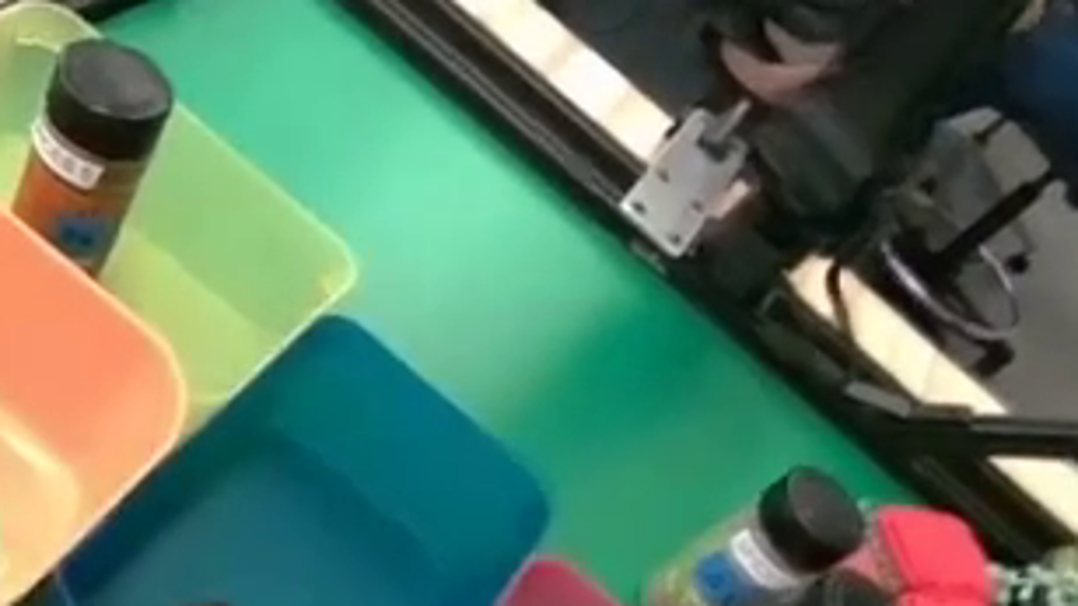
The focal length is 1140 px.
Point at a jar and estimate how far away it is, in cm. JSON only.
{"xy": [106, 103], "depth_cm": 41.2}
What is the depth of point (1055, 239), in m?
3.477
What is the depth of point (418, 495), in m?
0.500
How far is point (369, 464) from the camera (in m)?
0.502
